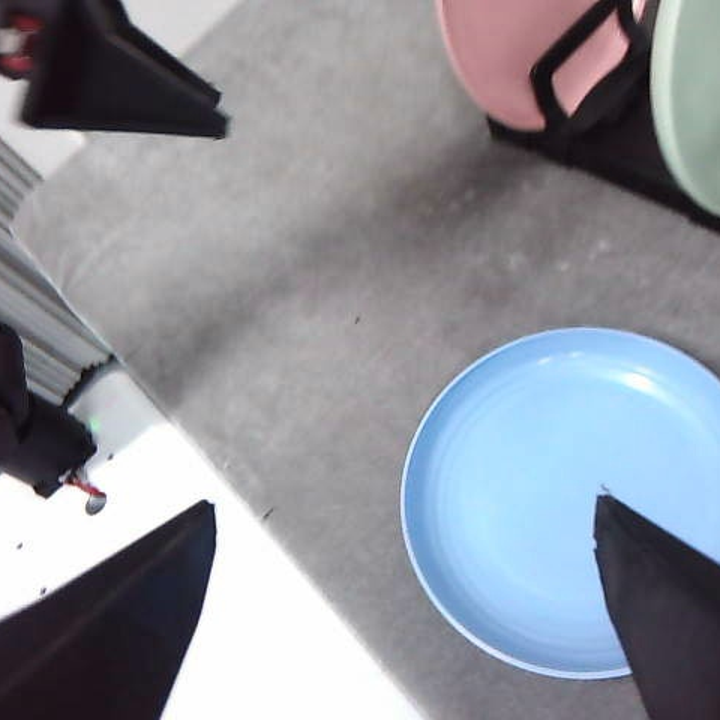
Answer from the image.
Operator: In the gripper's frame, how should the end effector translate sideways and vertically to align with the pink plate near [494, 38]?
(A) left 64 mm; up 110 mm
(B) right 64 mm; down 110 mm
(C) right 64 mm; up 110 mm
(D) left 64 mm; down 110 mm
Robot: (C) right 64 mm; up 110 mm
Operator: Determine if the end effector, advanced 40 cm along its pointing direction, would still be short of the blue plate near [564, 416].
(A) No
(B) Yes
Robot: (A) No
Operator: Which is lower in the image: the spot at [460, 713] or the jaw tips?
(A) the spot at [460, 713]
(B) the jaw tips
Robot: (A) the spot at [460, 713]
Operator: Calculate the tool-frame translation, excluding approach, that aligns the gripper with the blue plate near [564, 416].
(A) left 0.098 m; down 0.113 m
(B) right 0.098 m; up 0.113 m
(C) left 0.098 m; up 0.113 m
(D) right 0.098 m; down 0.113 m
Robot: (D) right 0.098 m; down 0.113 m
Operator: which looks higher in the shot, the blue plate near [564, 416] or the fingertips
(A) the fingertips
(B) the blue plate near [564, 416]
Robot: (B) the blue plate near [564, 416]
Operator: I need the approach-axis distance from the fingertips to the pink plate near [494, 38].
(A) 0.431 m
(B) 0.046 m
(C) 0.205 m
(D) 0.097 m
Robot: (A) 0.431 m
